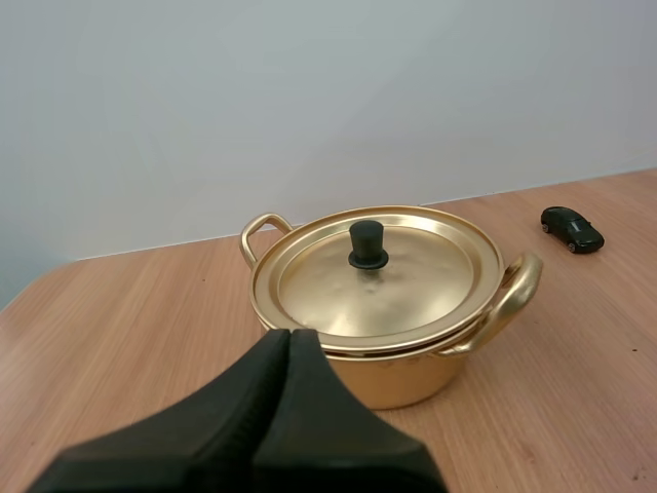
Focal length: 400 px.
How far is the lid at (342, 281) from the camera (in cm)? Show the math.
True size ≈ 16.1 cm
Edges: (252, 288), (502, 271)
Size in the image = sqrt((502 - 252)^2 + (288 - 271)^2) = 251 px
Depth = focal length * true size / size in the image = 400 * 16.1 / 251 = 25.7 cm
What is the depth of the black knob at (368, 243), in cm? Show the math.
True size ≈ 3.3 cm
Edges: (368, 220), (368, 269)
Size in the image = 269 - 220 = 49 px
Depth = focal length * true size / size in the image = 400 * 3.3 / 49 = 26.9 cm
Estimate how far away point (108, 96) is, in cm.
40.6
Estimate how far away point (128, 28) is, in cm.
37.7
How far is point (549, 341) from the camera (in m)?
0.287
